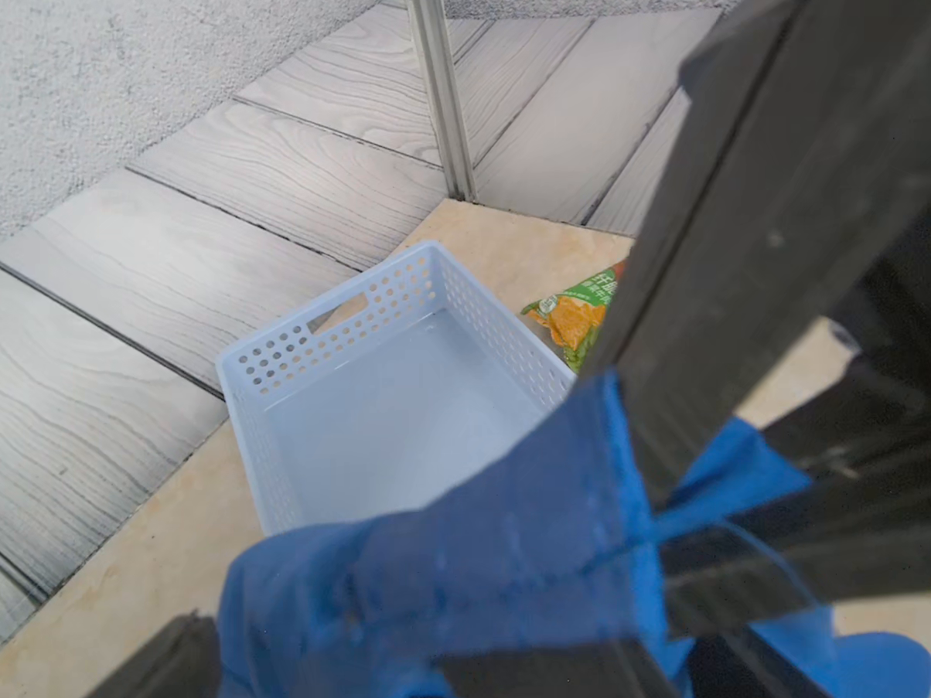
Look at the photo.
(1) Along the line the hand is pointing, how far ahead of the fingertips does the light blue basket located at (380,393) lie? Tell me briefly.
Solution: Approximately 14.7 inches.
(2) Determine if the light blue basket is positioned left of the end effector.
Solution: Yes.
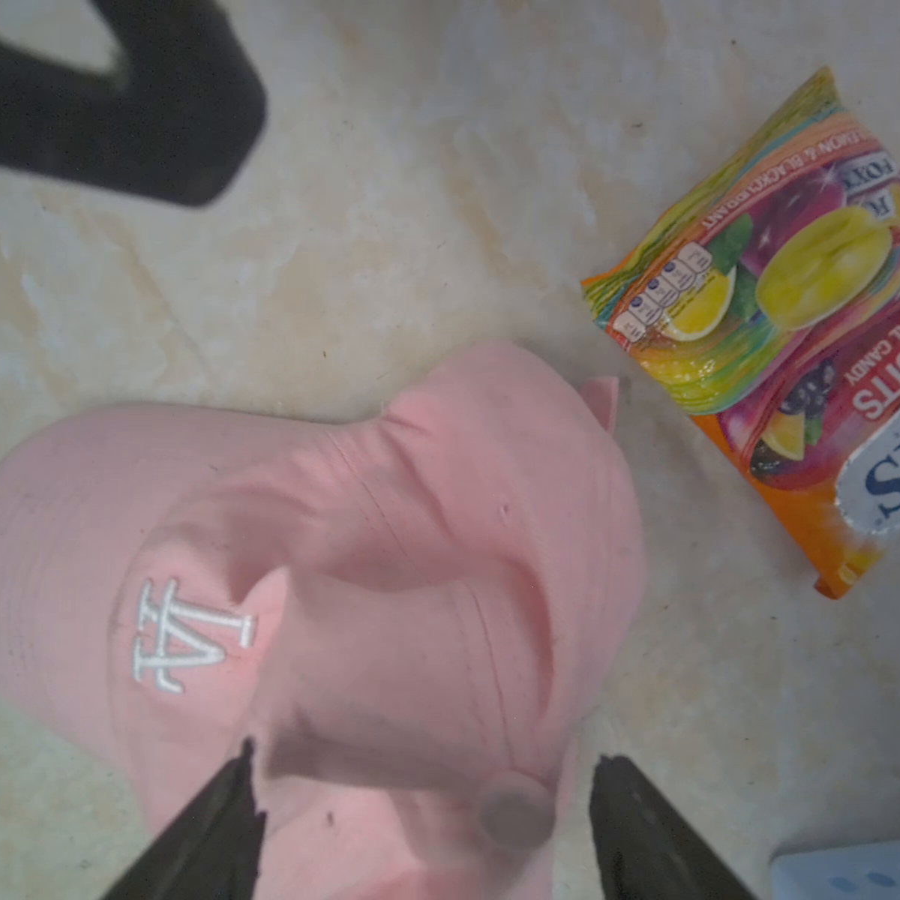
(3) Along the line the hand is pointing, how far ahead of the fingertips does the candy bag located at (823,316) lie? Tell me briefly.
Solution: Approximately 5.1 inches.
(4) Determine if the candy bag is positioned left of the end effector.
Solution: No.
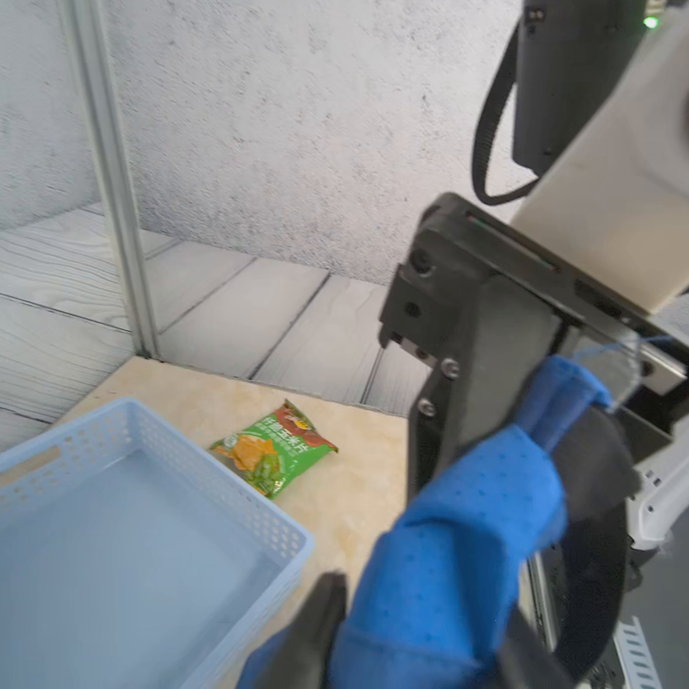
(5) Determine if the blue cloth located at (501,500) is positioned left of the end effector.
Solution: No.
